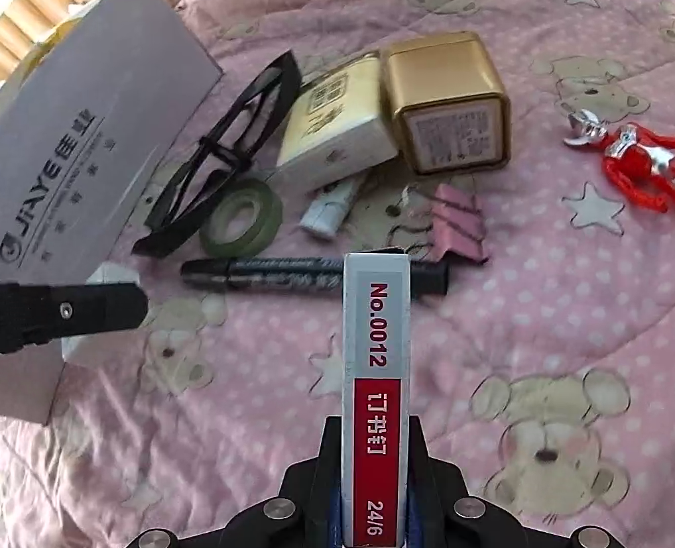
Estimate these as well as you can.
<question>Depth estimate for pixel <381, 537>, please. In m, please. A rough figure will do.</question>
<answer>0.08 m from the camera.</answer>
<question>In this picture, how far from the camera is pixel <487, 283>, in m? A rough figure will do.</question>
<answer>0.15 m.</answer>
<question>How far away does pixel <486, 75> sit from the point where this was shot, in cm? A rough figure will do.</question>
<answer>14 cm or so.</answer>
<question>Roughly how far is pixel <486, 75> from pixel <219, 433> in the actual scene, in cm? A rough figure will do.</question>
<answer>About 19 cm apart.</answer>
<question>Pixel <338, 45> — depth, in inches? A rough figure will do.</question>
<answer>It's 10 in away.</answer>
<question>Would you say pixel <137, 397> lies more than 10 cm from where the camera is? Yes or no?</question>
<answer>Yes.</answer>
